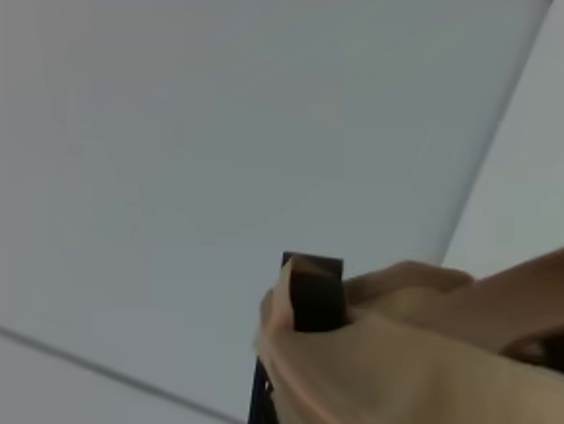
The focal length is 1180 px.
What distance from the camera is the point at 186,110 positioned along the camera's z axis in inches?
34.12

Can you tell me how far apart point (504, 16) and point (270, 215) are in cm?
24.2

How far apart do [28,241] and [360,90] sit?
0.267 metres

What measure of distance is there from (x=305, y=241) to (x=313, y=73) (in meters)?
0.126

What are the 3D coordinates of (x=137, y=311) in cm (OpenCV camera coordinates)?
(-10.4, 7.2, 86.2)

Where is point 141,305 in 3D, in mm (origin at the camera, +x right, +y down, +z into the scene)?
(-101, 68, 863)

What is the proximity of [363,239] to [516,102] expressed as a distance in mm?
158

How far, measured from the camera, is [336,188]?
892 mm

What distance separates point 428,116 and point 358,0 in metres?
0.103

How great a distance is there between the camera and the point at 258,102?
0.878 meters

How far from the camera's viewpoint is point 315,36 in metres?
0.885

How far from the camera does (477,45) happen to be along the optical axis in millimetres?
913

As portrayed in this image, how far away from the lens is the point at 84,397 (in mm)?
855

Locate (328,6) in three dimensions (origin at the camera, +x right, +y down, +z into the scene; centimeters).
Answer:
(3.5, -15.4, 88.7)

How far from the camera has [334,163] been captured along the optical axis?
0.892 m

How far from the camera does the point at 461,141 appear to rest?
91.3 cm

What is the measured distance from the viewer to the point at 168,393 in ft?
2.850

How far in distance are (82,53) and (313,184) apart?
0.192 metres
